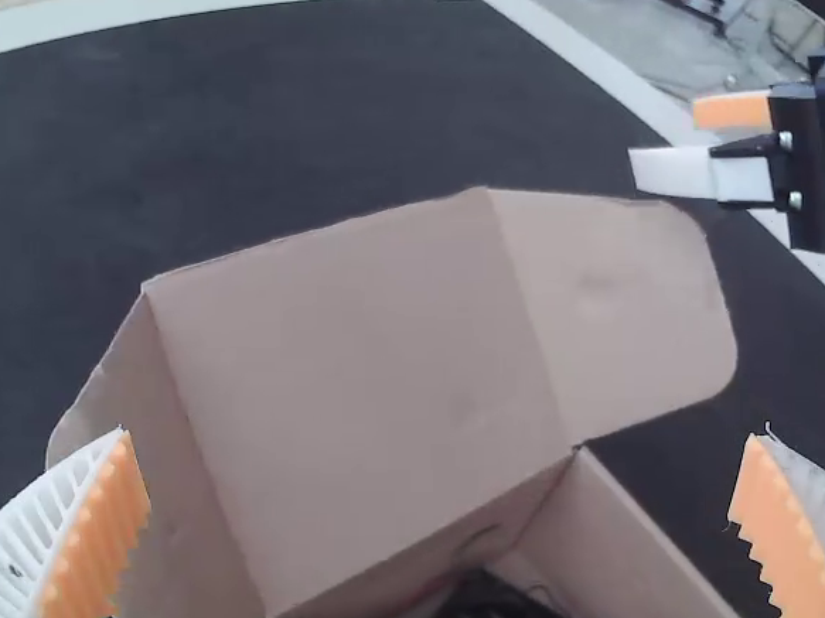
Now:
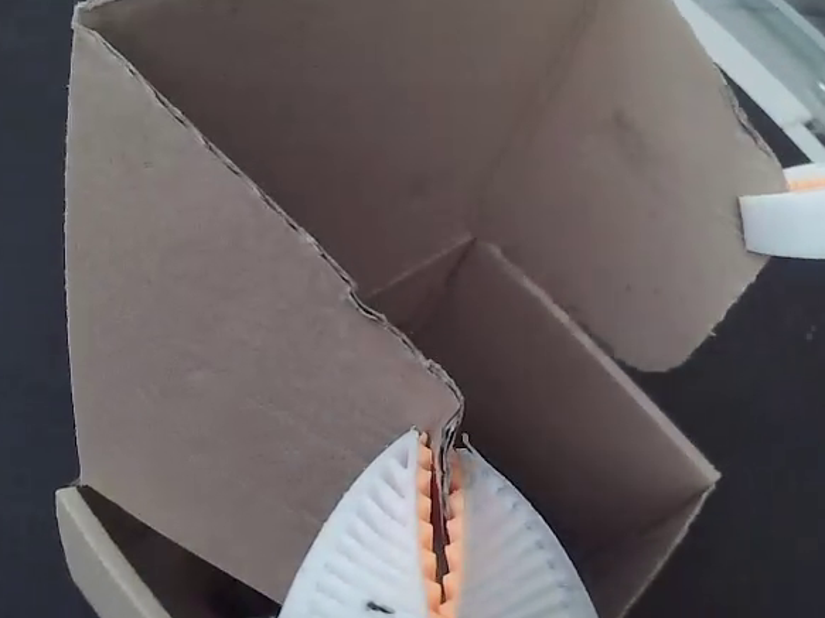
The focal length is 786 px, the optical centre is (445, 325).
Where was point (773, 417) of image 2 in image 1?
hidden
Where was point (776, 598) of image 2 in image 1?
out of view
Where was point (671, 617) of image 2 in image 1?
out of view
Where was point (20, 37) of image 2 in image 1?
[150, 240]
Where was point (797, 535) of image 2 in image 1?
out of view
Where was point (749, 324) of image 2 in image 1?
hidden
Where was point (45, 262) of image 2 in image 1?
hidden
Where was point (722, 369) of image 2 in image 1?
hidden
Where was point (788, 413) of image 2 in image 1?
out of view
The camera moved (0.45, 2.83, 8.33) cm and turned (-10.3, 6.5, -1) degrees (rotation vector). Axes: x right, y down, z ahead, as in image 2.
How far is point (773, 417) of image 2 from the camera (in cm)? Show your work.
In image 1: hidden, so can't triangulate
Depth ≈ 41.2 cm
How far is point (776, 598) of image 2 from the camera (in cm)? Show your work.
In image 1: out of view, so can't triangulate
Depth ≈ 33.9 cm
